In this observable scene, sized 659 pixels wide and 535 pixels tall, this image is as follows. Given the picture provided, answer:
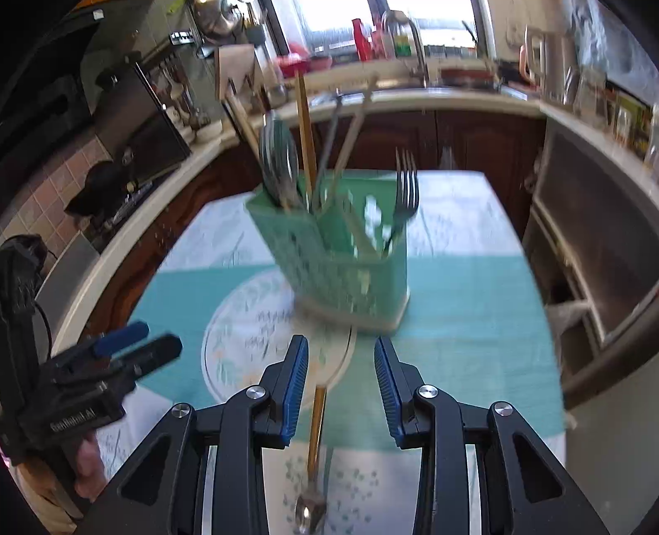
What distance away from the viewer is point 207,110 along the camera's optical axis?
85.8 cm

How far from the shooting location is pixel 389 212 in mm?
206

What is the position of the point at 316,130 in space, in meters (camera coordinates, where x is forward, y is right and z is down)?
(0.716, -0.044, -0.431)

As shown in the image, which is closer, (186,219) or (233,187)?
(186,219)

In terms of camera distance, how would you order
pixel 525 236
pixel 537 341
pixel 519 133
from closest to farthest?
pixel 537 341
pixel 519 133
pixel 525 236

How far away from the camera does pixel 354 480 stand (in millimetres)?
157

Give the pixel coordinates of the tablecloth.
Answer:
[466, 313]

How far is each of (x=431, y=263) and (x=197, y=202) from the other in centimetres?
71.7

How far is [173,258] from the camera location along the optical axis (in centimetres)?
47.8

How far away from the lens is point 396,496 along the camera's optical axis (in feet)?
0.449

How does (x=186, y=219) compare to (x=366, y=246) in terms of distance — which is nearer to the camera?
(x=366, y=246)

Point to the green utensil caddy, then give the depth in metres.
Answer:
(342, 263), 0.192 metres

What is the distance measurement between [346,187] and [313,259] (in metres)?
0.069

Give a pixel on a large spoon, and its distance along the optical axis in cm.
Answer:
(279, 159), 16.5 cm

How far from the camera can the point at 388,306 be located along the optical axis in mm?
226

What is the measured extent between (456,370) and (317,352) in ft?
0.463

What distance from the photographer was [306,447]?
7.34 inches

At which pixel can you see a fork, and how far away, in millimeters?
(406, 184), 175 millimeters

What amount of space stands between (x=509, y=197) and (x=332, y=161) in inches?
25.46

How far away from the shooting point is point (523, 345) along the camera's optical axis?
0.192 metres

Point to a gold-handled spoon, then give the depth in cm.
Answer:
[315, 437], 18.8 cm

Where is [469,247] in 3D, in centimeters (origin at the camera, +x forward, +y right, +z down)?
(29.9, 18.3, -2.8)
